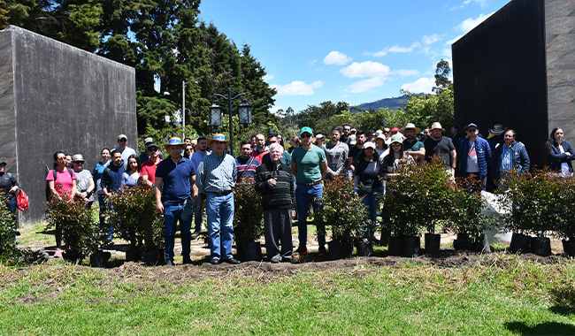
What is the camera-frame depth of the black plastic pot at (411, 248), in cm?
630.5
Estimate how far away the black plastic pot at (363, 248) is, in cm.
650.4
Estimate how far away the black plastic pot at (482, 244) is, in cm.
630.9
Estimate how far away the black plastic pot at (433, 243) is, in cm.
641.0
